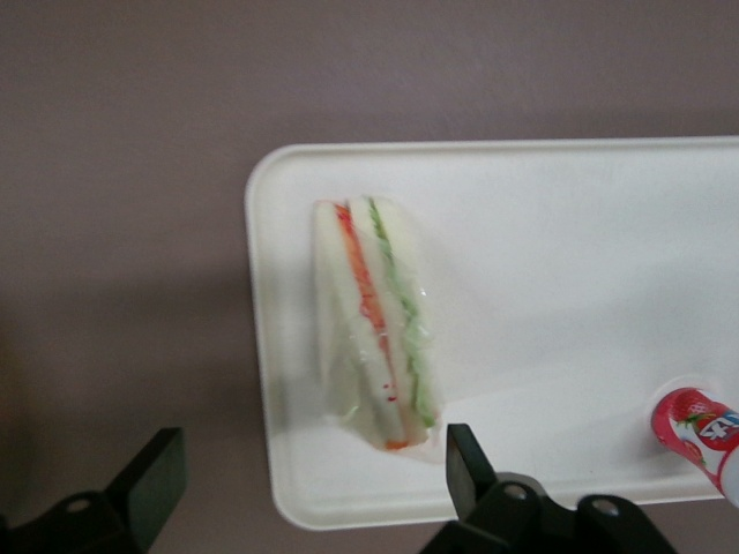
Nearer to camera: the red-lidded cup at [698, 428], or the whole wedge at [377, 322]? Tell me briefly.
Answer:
That's the whole wedge.
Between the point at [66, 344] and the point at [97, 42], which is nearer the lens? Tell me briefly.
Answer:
The closer one is the point at [97, 42].
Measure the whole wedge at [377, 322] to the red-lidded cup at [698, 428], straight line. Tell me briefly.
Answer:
Estimated: 233 mm.
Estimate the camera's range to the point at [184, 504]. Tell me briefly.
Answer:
Estimated at 321 mm.
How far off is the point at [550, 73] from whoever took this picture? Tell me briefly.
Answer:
271 mm from the camera.
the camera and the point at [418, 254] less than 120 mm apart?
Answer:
No.
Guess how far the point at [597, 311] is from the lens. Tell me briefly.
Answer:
I'd say 308 mm.
